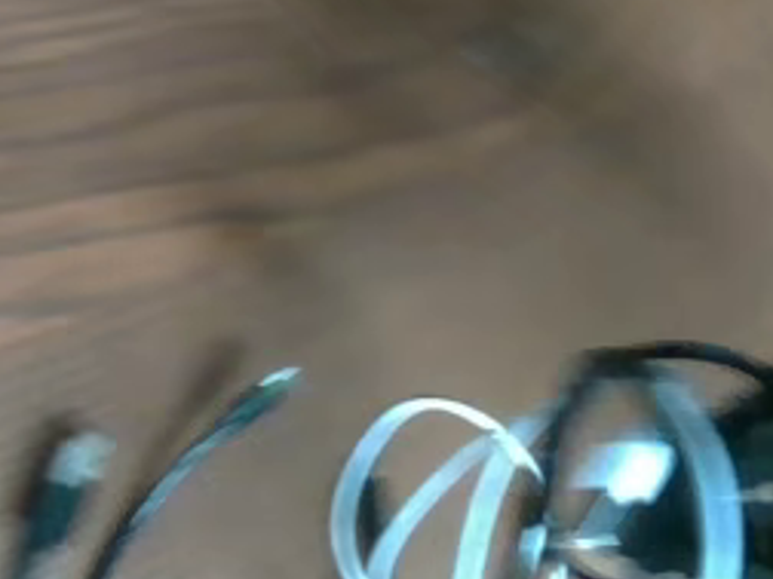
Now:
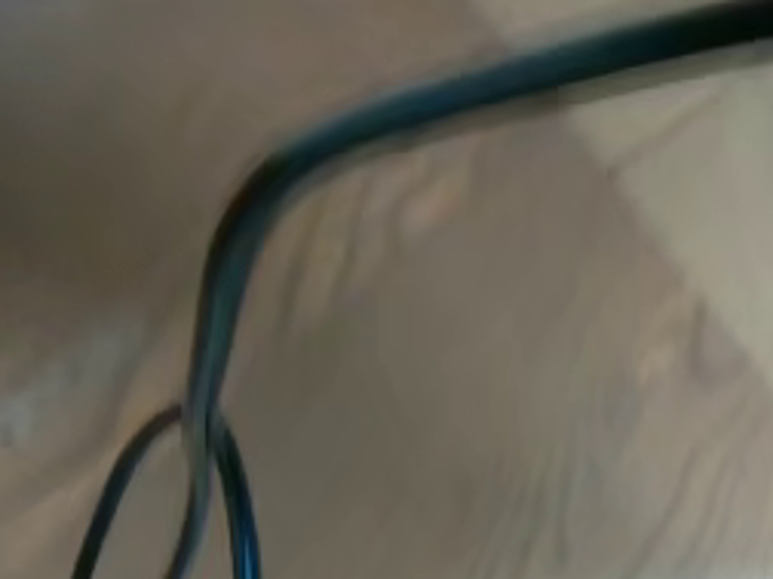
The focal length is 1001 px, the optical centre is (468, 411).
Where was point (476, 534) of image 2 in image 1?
[758, 304]
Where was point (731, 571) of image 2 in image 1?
out of view
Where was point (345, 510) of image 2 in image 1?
[669, 235]
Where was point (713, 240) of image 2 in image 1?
out of view
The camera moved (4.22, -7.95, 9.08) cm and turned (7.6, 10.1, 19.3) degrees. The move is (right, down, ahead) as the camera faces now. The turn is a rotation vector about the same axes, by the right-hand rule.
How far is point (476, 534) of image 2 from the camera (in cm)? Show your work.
Match in image 1: (758, 304)
Lens distortion: small
Without the rotation = (758, 304) rotated by (-7.6, -10.1, -19.3) degrees = (548, 379)
Disparity in y = 379 - 534 = -155 px
Pixels from centre = 379 - 411 = -32 px
Depth = (focal length × move down - pixels from centre × move ahead) / disparity = (1001 × (-7.95) - (-32) × 9.08) / (-155) = (-7957.95 - (-290.56)) / (-155) = -7667.39 / (-155) = 49.5 cm
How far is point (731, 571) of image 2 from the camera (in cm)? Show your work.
Match in image 1: out of view, so can't triangulate
Estimated depth ≈ 64.6 cm
